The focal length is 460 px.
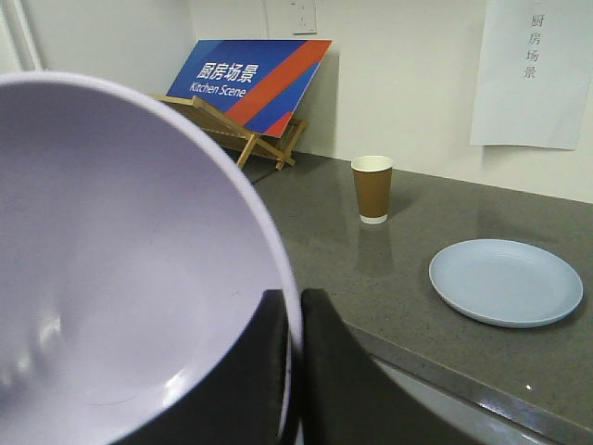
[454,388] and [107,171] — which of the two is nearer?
[107,171]

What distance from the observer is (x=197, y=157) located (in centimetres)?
14.1

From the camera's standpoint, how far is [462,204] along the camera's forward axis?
3.401 feet

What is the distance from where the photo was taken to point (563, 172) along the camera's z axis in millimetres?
993

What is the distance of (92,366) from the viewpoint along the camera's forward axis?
164 millimetres

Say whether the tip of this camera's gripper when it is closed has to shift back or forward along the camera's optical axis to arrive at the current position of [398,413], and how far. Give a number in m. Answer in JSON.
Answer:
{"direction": "back", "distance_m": 0.054}

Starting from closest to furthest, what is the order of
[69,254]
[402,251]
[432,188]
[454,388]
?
[69,254] → [454,388] → [402,251] → [432,188]

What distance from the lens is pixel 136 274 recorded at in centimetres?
16.8

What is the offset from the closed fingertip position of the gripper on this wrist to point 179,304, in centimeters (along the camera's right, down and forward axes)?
(-4.1, 0.5, 4.3)

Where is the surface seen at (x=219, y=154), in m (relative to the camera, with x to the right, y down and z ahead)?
(-0.020, -0.014, 0.121)

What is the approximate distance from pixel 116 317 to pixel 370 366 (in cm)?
11.7

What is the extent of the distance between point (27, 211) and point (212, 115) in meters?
0.98

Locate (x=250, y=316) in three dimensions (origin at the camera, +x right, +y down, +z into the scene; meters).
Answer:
(-0.012, 0.029, 0.122)

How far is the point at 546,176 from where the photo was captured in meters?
1.02

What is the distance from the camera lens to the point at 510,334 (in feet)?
2.19

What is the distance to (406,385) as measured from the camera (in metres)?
0.64

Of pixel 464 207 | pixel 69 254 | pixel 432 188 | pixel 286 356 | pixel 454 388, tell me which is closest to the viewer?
pixel 286 356

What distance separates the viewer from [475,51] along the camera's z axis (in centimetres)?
100.7

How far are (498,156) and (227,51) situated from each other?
866 mm

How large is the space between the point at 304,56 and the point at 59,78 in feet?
3.83

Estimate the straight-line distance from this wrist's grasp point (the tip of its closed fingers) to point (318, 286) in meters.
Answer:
0.68

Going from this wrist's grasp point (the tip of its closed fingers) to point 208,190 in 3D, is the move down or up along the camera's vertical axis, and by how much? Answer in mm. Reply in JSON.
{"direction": "up", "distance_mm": 36}

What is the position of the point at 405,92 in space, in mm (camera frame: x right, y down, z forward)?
(277, -291, 1153)

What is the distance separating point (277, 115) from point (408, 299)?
63.8 cm

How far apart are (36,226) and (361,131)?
1185mm

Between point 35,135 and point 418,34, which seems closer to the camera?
point 35,135
